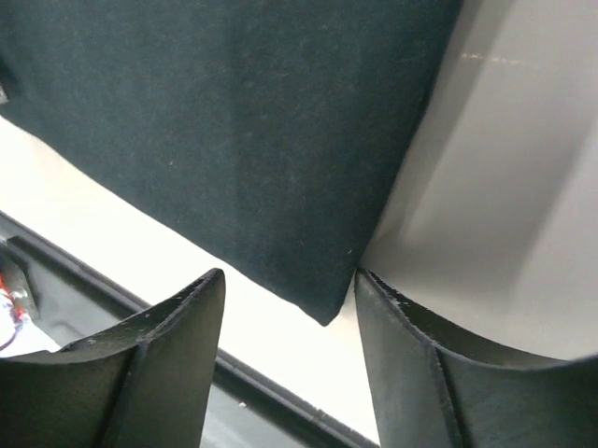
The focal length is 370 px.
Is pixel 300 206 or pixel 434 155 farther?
pixel 300 206

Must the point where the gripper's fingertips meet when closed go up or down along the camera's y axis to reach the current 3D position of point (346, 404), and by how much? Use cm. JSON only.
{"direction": "down", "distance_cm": 7.1}

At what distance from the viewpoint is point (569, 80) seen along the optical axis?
91mm

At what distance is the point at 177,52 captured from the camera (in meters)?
0.141

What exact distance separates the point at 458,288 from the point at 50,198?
0.298m

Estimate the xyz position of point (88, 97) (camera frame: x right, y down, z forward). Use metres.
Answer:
(-0.109, -0.067, 0.187)

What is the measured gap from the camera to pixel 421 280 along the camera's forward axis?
0.136m

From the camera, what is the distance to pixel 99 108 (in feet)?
0.607

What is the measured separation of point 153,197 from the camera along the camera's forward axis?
0.187 meters

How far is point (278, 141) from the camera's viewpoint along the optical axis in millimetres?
135

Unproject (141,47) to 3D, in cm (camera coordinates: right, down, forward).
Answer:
(-6.6, -7.5, 15.1)

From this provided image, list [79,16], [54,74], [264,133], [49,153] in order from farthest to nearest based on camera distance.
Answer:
[49,153]
[54,74]
[79,16]
[264,133]

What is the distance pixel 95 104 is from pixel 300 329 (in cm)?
15.5

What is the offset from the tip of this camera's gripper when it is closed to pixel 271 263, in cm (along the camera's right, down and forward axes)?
(-0.8, -0.4, 1.2)

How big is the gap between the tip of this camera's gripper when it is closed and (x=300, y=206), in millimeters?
29

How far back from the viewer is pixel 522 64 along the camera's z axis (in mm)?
95

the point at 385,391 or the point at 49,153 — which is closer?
the point at 385,391

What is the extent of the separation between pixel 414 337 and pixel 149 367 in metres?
0.057

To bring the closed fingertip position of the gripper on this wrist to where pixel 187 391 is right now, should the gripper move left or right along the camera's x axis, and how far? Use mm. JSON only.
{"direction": "left", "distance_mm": 27}

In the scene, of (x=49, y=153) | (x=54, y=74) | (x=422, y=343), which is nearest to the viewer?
(x=422, y=343)

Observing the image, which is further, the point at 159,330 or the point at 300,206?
the point at 300,206

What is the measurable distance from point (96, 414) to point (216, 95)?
11.6 cm

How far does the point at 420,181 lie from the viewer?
0.122 metres

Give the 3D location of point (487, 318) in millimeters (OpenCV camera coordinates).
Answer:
(66, 32, 128)

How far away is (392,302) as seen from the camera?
0.106 meters

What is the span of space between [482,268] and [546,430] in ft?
0.277

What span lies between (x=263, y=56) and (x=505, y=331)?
12.6 centimetres
